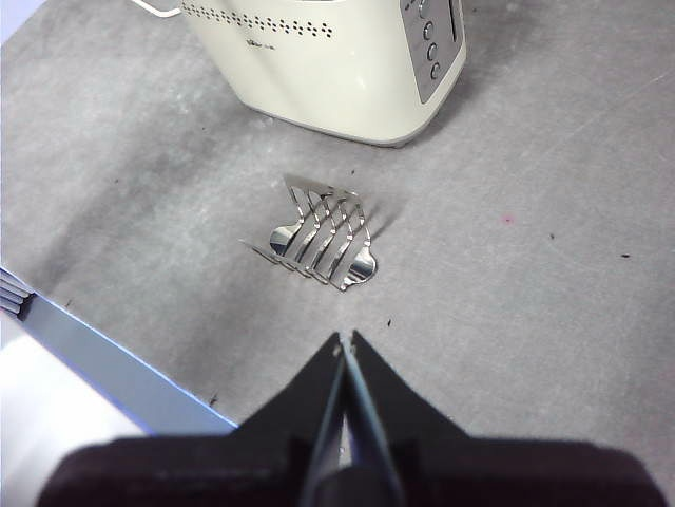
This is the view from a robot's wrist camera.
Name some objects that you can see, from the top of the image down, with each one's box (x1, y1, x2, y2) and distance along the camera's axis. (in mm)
- cream toaster: [181, 0, 466, 146], 378 mm
- metal toast rack: [240, 175, 377, 292], 443 mm

